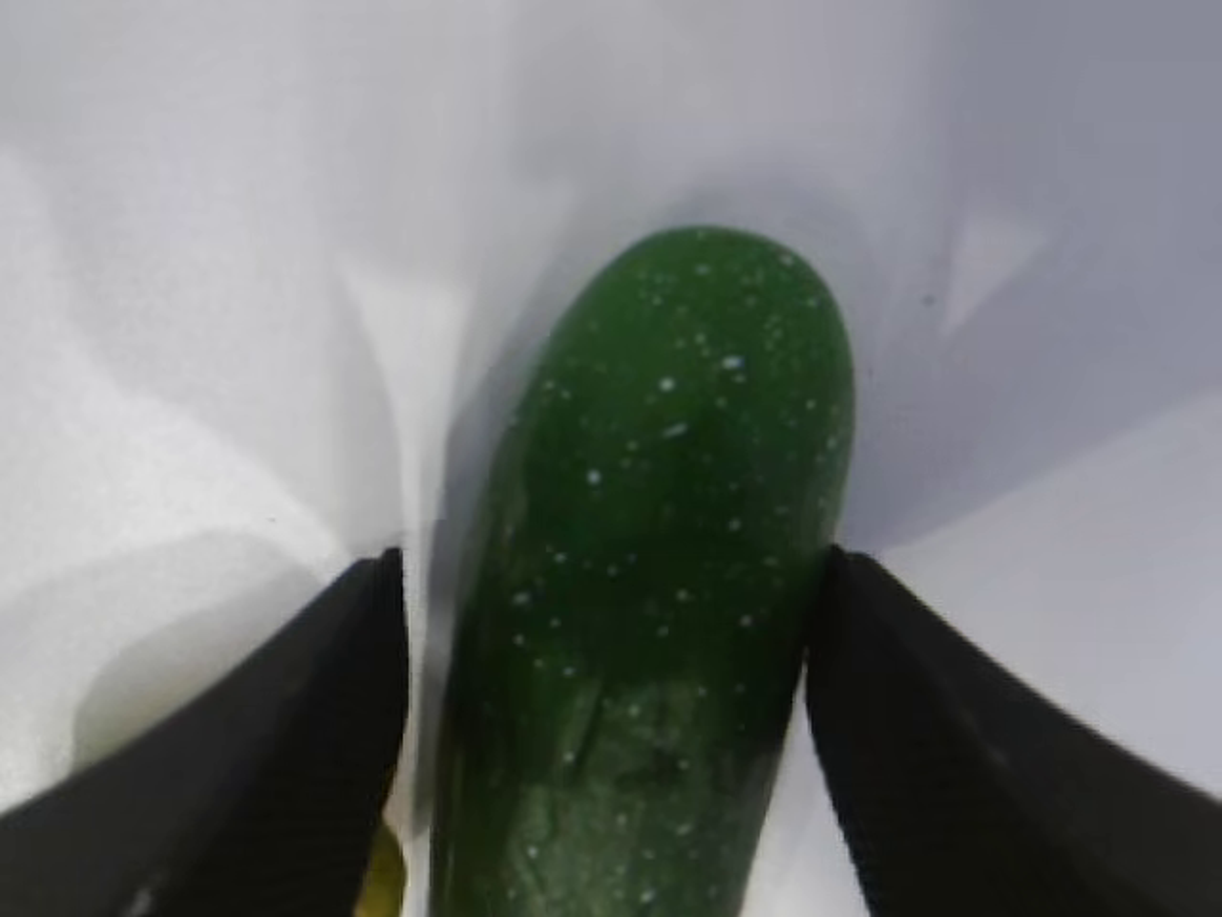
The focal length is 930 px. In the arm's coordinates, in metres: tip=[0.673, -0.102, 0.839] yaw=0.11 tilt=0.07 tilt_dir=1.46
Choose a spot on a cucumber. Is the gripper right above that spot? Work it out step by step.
Cucumber: at (650, 595)
Where the gripper would land: (605, 620)
Error right in the picture ~ 0.004 m
Error up in the picture ~ 0.016 m
Picture right, in the arm's axes = (cos(yaw), sin(yaw)) = (cos(0.11), sin(0.11)) = (0.994, 0.110)
Picture up, in the arm's axes = (-sin(yaw), cos(yaw)) = (-0.110, 0.994)
Move = error right * picture right + error up * picture up = 0.004 * (0.994, 0.110) + 0.016 * (-0.110, 0.994) = (0.002, 0.016) m
Target = tip + move = (0.673, -0.102) + (0.002, 0.016) = (0.675, -0.086) m
Length of the move = sqrt(0.002**2 + 0.016**2) = 0.016 m
Lined up (within 0.02 m)? 0.016 < 0.02, so yes
